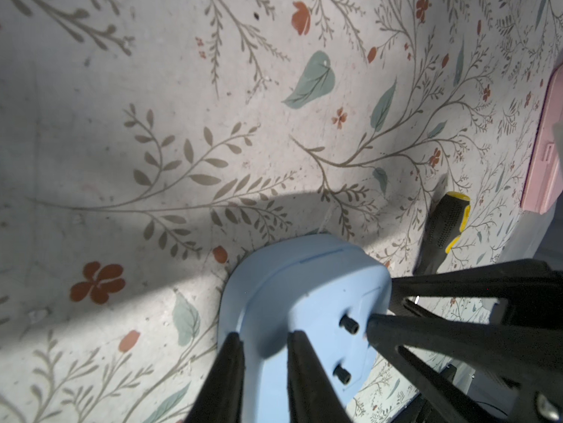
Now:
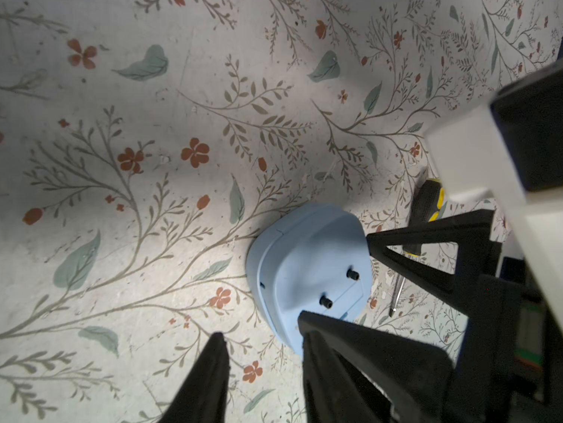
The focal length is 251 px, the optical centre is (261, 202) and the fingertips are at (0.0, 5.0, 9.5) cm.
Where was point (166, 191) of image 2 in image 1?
[57, 355]
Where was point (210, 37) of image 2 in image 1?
[81, 83]
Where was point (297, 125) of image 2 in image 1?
[272, 181]
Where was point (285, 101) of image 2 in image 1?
[249, 153]
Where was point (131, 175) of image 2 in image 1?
out of view
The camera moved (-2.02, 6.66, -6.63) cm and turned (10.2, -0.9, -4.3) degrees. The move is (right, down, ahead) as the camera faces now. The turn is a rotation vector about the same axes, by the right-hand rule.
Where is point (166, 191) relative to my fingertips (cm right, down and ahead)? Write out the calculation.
Match in image 1: (57, 355)
Lens distortion: small
With the camera's turn undone = (57, 355) rotated by (-10.2, 0.9, 4.3) degrees = (23, 403)
Disparity in y = 403 - 191 = 212 px
Pixels from centre = 403 - 202 = 201 px
Depth = (focal length * move down - pixels from centre * move ahead) / disparity = (251 * 6.66 - 201 * (-6.63)) / 212 = (1671.66 - (-1332.63)) / 212 = 3004.29 / 212 = 14.2 cm
Right of the camera = (x - centre x) * depth / focal length = (166 - 261) * 14.2 / 251 = -5.4 cm
Down from the camera = (y - centre y) * depth / focal length = (191 - 202) * 14.2 / 251 = -0.6 cm
Offset = (right, down, depth) - fingertips = (-5.4, -0.6, 14.2) - (0.0, 5.0, 9.5) = (-5.4, -5.6, 4.7) cm
Would the fingertips close on that exact spot? no
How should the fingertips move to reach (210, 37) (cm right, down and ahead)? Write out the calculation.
Match in image 1: (81, 83)
Lens distortion: small
With the camera's turn undone = (81, 83) rotated by (-10.2, 0.9, 4.3) degrees = (106, 123)
Disparity in x = 106 - 210 = -104 px
Pixels from centre = 106 - 261 = -155 px
Depth = (focal length * move right - pixels from centre * move ahead) / disparity = (251 * (-2.02) - (-155) * (-6.63)) / (-104) = (-507.02 - 1027.65) / (-104) = -1534.67 / (-104) = 14.8 cm
Right of the camera ~ -3.0 cm
Down from the camera ~ -9.1 cm
Offset = (right, down, depth) - fingertips = (-3.0, -9.1, 14.8) - (0.0, 5.0, 9.5) = (-3.0, -14.1, 5.3) cm
Would the fingertips close on that exact spot? no
